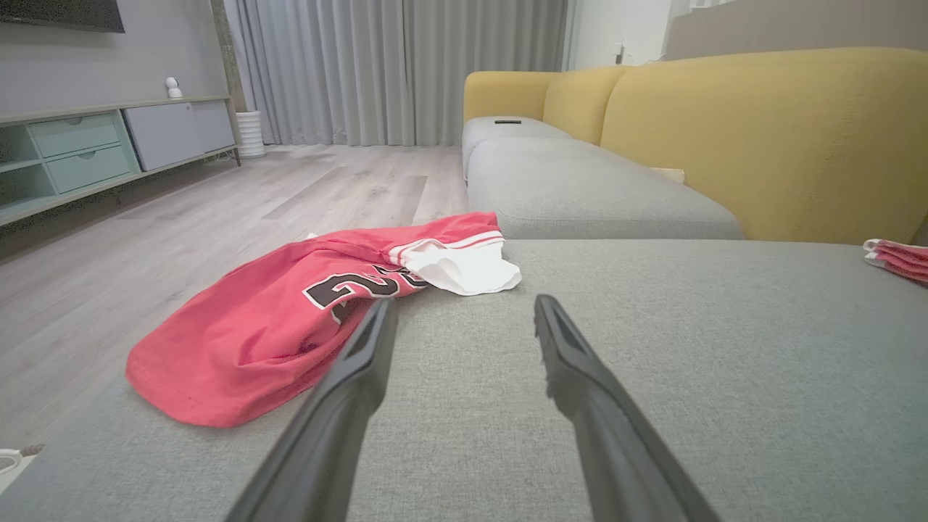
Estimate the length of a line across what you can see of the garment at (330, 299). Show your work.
Actual span ≈ 38.6 cm
Opposite edges: (142, 395), (495, 216)
Apparent span = √((495 − 142)² + (395 − 216)²) = 396 px
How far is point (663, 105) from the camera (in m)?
1.147
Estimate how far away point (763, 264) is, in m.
0.433
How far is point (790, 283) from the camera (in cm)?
38.7
